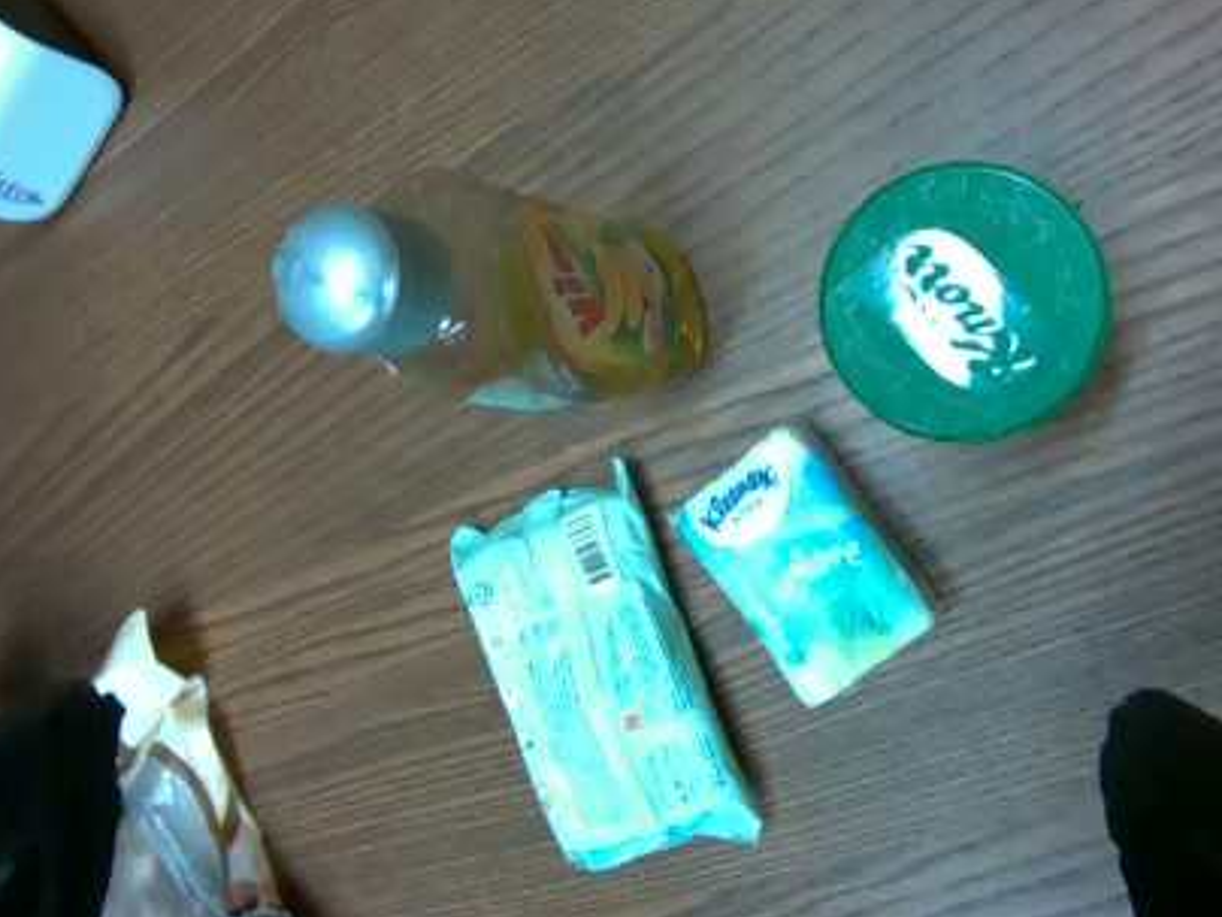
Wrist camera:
**If you measured the snack packet at (561, 576) with a tape, what would you get along its longest side? Round it. Don't use digits.**
Twelve centimetres.

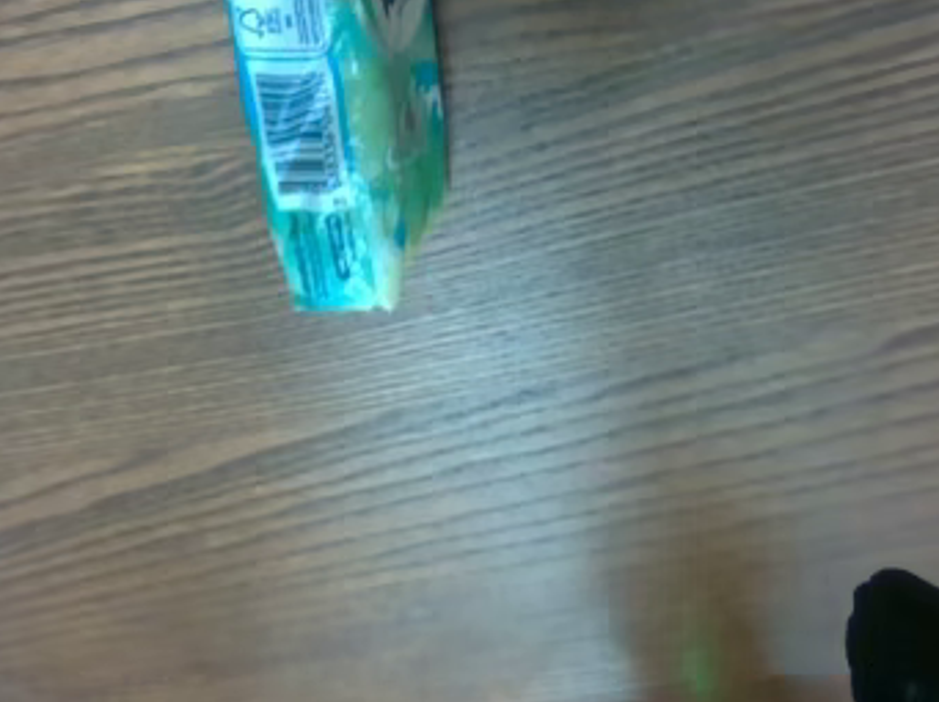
**If you measured the printed barcode at (296, 92) with a tape, what would you get along its longest side? Round it. Don't use digits.**
Three centimetres.

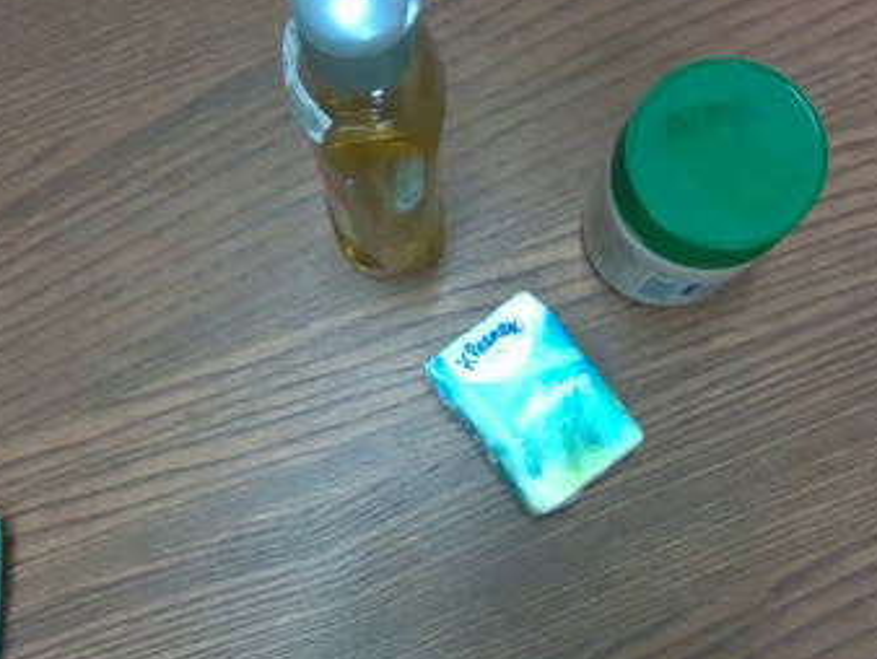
**If you measured the teal tissue pack at (520, 385) with a tape, what would you get along its longest side? Round it. Don't use digits.**
Seven centimetres.

